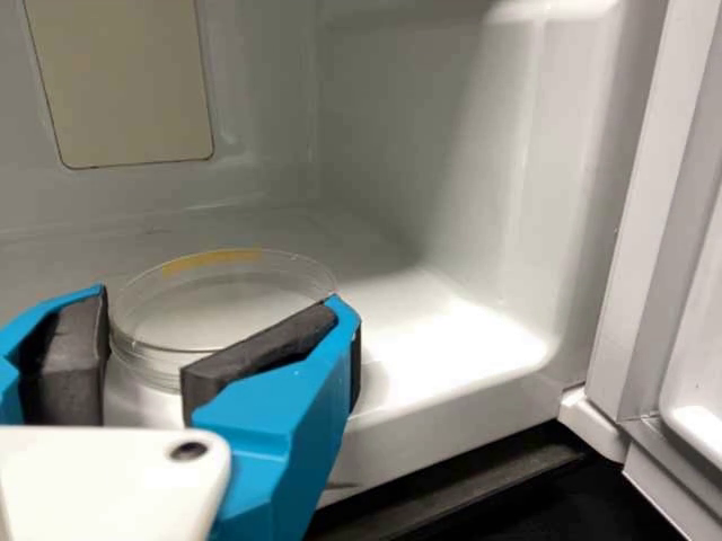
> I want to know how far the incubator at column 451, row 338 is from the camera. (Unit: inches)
9.2 in
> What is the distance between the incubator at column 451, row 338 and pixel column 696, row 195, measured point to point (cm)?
11.5 cm
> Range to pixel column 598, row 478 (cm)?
23.4 cm
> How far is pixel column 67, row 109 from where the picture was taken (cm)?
35.8 cm
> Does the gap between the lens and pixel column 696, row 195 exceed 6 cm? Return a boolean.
true
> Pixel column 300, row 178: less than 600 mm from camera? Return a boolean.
true
